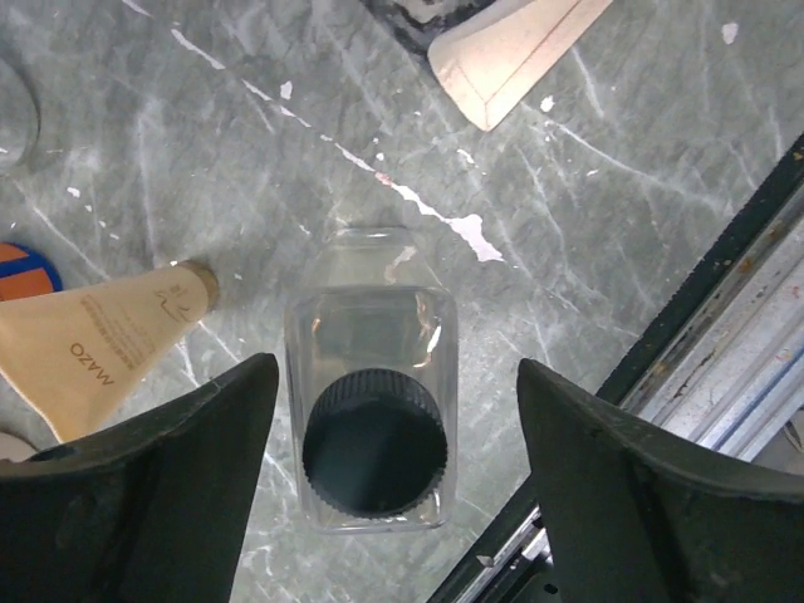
[request] Before I do anything, I need to know how wide the black cap is. In centimetres, please. A rough figure will do. Digits only.
[reply] 3
[request] In terms of distance to the camera, which is greater: the tan tube at [79, 346] or the black cap?
[reply] tan tube
